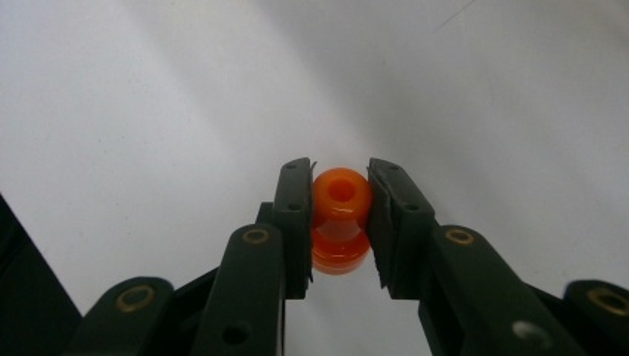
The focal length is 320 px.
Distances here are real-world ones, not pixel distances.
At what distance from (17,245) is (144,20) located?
19.8 centimetres

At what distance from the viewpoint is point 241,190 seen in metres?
0.149

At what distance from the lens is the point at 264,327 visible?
5.0cm

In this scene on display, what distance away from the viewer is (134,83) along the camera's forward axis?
0.155 m

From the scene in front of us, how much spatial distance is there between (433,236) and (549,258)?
10.5 centimetres

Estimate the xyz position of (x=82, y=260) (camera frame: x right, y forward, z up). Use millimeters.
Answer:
(-107, 148, -38)

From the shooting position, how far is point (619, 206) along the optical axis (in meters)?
0.142

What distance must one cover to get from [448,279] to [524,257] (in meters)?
0.105

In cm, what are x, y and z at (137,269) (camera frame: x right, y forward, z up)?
(-8.1, 14.7, -4.2)

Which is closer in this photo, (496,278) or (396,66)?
(496,278)

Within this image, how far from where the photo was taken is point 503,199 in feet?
0.474

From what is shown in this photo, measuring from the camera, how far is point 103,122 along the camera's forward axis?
154mm

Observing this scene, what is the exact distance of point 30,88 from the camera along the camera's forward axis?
0.513 ft

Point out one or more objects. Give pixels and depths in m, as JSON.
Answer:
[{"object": "orange bead", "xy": [340, 218], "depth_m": 0.096}]

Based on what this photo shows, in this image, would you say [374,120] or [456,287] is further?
[374,120]

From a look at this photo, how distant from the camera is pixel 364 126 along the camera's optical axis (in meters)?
0.150

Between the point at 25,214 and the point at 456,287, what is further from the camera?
the point at 25,214
